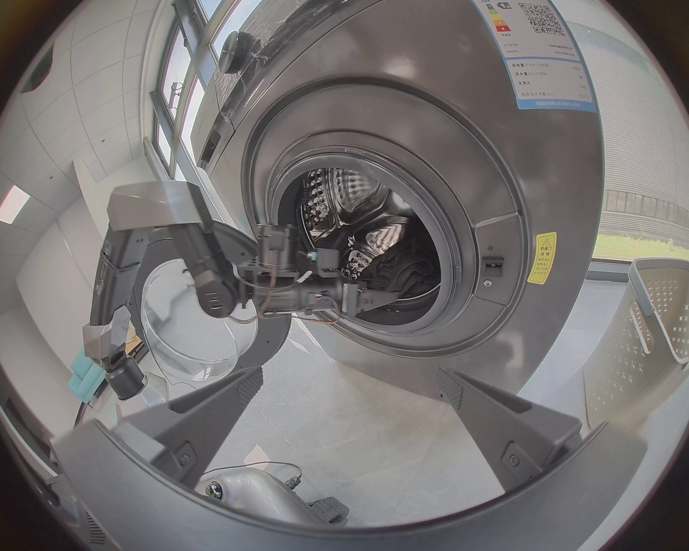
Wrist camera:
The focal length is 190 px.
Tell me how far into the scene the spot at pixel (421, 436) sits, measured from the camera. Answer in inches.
Around 14.5 inches.
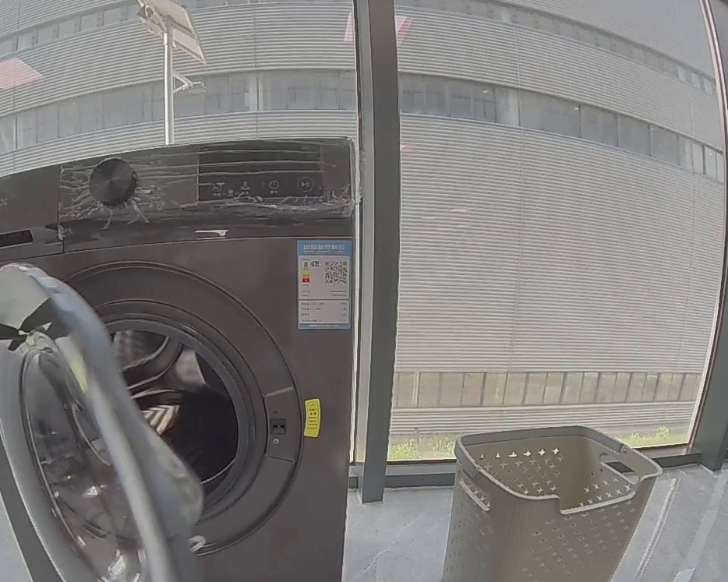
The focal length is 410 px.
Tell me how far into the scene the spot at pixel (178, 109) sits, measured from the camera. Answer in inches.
Around 41.0 inches.
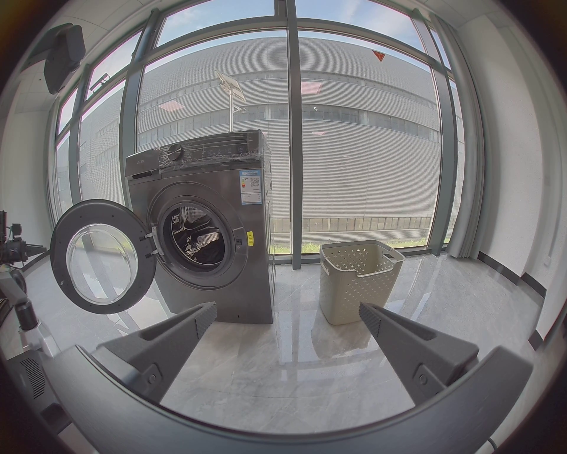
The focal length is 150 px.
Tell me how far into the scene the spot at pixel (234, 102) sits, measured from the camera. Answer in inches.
Around 35.1 inches.
